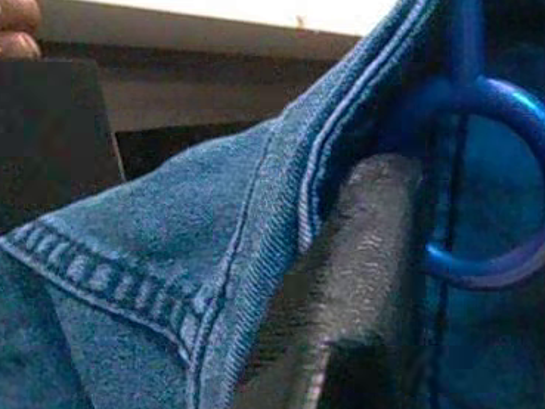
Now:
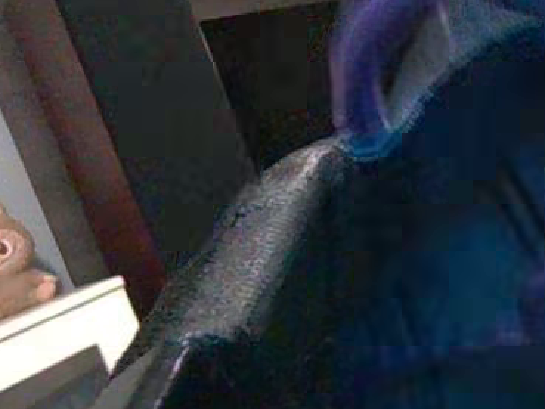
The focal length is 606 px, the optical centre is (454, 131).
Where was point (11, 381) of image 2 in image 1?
out of view
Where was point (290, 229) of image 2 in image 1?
on the gripper
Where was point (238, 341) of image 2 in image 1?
on the gripper
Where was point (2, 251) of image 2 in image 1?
out of view
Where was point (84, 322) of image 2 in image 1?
out of view
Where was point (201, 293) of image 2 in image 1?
on the gripper
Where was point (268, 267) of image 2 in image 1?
on the gripper
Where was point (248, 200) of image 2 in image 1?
on the gripper
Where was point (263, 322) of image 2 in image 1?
on the gripper
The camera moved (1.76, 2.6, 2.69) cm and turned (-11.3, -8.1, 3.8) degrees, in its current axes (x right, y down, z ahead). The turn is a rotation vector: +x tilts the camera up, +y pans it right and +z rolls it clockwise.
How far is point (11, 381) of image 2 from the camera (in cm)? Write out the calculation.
In image 1: out of view, so can't triangulate
Depth by eye: about 86.4 cm
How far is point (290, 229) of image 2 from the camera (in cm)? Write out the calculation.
In image 1: it moves with the camera, so can't triangulate
Depth by eye: about 7.1 cm
